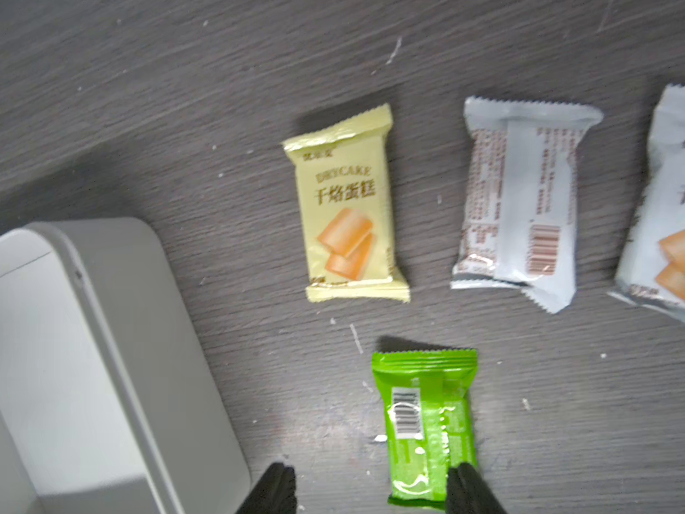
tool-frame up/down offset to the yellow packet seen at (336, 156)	up: 5.4 centimetres
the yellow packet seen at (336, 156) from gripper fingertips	13.2 centimetres
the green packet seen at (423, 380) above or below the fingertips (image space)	above
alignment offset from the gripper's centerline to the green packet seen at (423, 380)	right: 2.0 centimetres; down: 4.6 centimetres
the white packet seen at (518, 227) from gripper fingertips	11.4 centimetres
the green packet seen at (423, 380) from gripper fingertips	9.8 centimetres
